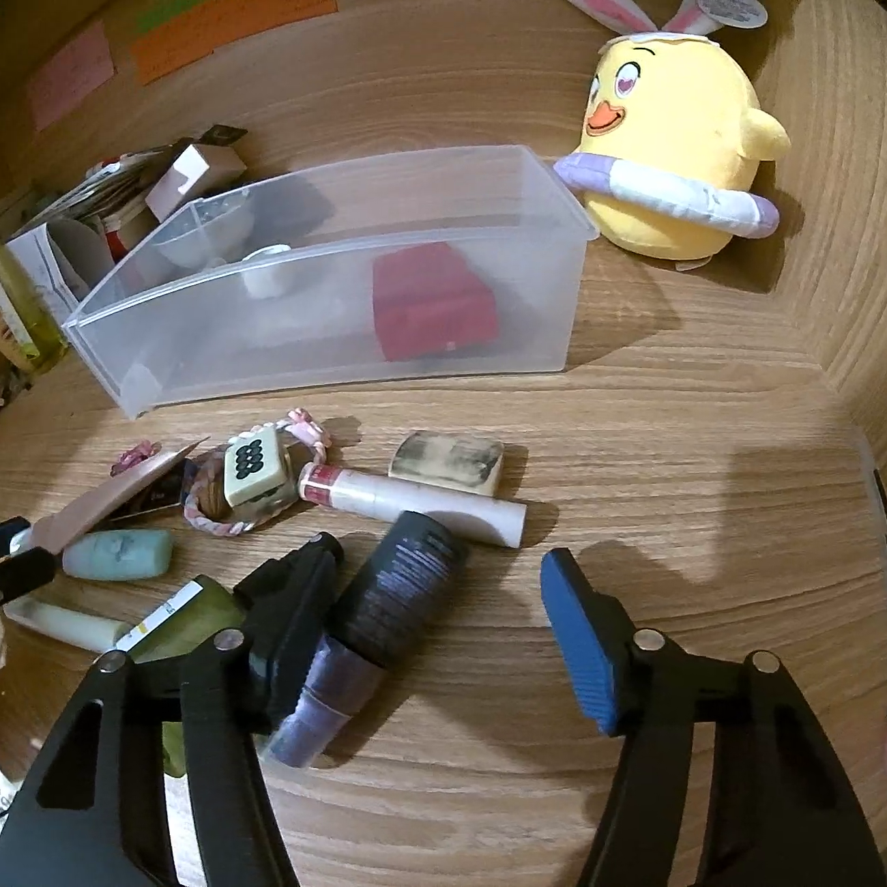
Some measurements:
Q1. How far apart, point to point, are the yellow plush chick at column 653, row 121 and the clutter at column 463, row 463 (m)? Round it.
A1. Somewhere around 0.22 metres.

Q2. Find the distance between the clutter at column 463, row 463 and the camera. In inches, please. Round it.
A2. About 6 inches from the camera.

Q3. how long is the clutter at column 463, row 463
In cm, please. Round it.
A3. Estimated 4 centimetres.

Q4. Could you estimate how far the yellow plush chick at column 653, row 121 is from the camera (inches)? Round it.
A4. Approximately 6 inches.

